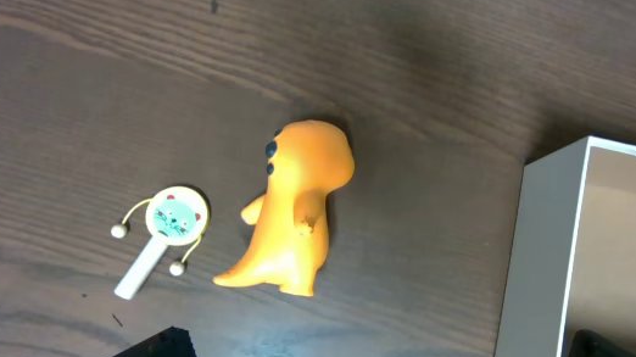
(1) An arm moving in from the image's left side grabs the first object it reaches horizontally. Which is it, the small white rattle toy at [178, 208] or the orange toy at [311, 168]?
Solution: The small white rattle toy.
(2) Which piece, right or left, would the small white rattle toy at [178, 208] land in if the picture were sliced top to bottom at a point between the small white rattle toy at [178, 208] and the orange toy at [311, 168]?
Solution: Left.
